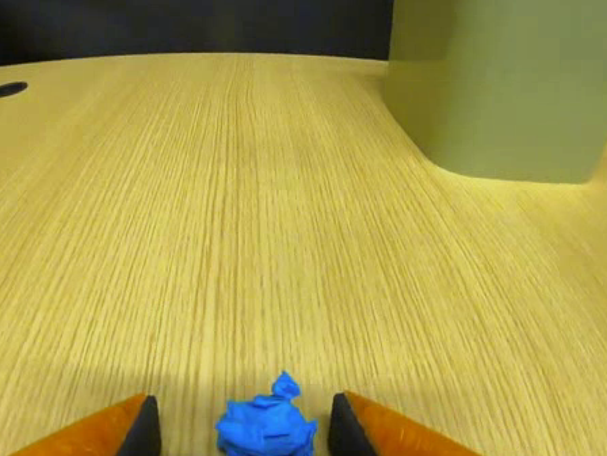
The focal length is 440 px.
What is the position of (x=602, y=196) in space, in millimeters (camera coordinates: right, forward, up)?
(271, 323, 33)

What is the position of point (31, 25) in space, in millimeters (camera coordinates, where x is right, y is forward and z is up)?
(-391, 486, 350)

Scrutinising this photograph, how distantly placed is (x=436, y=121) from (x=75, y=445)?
0.315m

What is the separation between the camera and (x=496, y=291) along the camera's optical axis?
0.214 metres

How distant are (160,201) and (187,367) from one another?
0.425 feet

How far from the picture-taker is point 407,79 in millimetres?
353

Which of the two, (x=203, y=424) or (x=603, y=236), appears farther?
(x=603, y=236)

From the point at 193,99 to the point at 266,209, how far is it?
21.3 cm

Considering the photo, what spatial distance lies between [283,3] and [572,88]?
44.0cm

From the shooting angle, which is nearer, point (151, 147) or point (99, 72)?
point (151, 147)

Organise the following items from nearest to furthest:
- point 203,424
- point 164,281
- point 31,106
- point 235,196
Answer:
point 203,424 → point 164,281 → point 235,196 → point 31,106

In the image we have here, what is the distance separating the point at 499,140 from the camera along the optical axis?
301mm

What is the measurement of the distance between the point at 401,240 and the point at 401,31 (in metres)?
0.234

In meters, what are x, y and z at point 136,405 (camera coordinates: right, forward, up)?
(-0.055, 0.127, -0.068)

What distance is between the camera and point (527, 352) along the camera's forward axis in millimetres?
181

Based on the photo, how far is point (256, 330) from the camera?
0.588 feet

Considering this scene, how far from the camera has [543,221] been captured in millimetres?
276

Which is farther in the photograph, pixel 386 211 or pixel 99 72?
pixel 99 72

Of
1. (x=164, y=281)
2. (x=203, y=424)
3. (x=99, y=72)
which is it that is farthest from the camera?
(x=99, y=72)

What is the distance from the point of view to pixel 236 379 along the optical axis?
0.158 m

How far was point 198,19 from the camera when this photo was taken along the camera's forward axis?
21.50 inches

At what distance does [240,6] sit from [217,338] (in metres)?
0.560

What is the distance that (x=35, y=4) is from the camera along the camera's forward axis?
1.535 ft
